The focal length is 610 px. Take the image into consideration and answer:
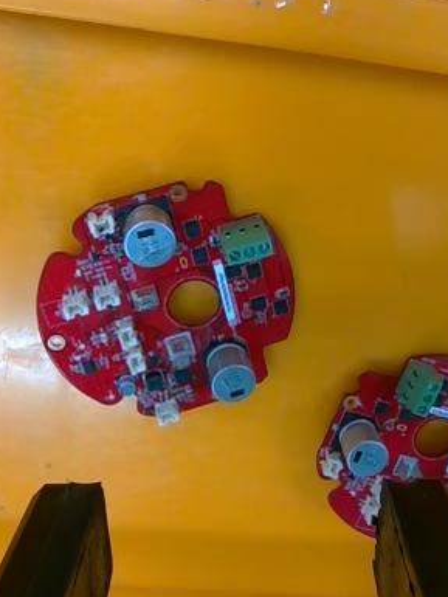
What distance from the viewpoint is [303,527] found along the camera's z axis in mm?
296

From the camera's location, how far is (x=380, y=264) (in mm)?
223

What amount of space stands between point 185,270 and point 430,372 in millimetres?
103

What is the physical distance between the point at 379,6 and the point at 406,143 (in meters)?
0.086

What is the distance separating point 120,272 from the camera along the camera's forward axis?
21.1 centimetres

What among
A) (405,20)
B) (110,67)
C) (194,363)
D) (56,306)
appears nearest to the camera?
(405,20)

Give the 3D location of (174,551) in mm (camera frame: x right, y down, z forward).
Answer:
(-23, 117, 304)

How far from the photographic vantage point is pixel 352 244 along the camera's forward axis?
218mm

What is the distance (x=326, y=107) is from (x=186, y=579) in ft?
0.777

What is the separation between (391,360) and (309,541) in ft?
0.354

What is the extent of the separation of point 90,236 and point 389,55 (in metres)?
0.116

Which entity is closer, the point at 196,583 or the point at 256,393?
the point at 256,393

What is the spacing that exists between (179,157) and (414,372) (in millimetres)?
123

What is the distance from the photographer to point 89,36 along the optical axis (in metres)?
0.180

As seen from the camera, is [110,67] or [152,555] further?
[152,555]

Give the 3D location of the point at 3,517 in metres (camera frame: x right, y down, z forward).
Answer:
(-0.098, 0.096, 0.290)

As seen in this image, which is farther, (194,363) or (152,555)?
(152,555)

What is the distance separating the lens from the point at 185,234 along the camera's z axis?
208 mm

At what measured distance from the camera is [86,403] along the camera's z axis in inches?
10.07

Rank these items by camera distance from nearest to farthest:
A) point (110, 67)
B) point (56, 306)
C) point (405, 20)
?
point (405, 20) → point (110, 67) → point (56, 306)

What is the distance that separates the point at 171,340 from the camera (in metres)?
0.228

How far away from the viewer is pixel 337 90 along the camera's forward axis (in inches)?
7.44

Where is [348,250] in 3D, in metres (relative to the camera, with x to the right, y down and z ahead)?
(0.045, -0.018, 0.219)
